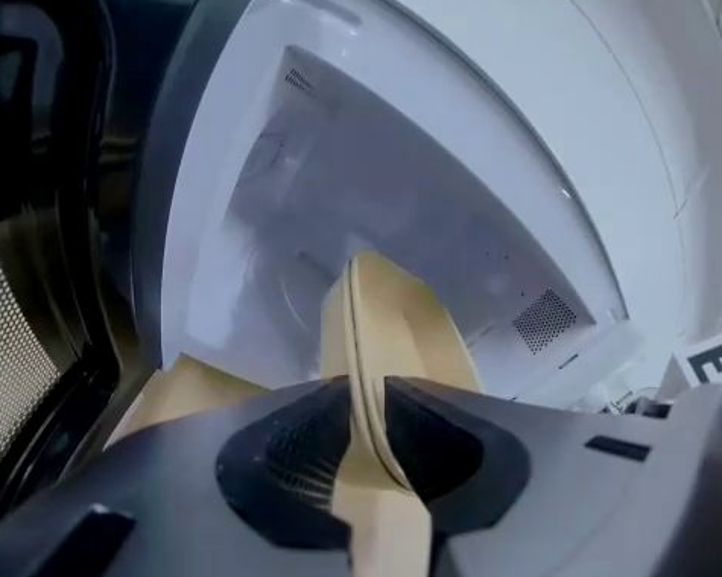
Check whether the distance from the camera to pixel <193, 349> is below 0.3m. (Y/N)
Y
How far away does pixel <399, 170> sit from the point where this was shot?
Its depth is about 0.313m.
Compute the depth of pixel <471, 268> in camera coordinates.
Roughly 0.318m.
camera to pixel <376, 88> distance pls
The depth is 0.060m.
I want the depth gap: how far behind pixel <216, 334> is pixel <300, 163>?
Approximately 0.133m.
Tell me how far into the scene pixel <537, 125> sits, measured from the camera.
Around 0.062m.
